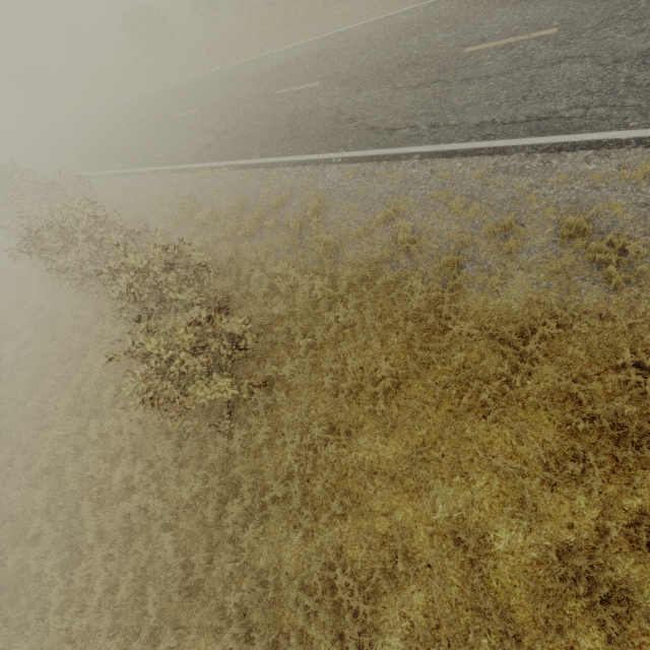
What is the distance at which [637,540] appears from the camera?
4273mm

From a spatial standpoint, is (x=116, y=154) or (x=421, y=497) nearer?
(x=421, y=497)

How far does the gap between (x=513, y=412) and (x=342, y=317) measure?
12.4 feet

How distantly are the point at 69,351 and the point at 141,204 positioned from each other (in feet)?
23.9

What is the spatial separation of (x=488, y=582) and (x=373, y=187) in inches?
342

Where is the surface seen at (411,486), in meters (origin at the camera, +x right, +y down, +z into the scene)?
(1.43, 2.67, 5.36)

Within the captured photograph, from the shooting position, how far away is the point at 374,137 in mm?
9531

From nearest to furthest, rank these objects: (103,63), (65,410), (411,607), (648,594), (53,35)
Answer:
(648,594) < (411,607) < (65,410) < (103,63) < (53,35)

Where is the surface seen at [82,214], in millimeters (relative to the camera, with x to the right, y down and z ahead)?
(-7465, -3396, 10016)

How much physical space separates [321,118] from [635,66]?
8.05 meters

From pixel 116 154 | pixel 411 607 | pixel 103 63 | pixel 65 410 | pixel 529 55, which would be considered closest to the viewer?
pixel 411 607

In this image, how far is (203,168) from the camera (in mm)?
13523

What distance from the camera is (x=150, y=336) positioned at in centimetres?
653

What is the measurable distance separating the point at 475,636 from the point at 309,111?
14.1 m

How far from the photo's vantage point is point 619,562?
14.0ft

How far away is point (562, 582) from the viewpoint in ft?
13.8

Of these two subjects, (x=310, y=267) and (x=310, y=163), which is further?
(x=310, y=163)

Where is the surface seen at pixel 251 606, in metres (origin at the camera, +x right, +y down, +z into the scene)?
(-1.25, 4.78, 5.51)

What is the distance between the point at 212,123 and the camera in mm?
14703

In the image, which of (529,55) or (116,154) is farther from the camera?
(116,154)

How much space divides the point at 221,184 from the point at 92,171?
12.6 metres

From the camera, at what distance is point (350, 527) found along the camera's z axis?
18.7ft
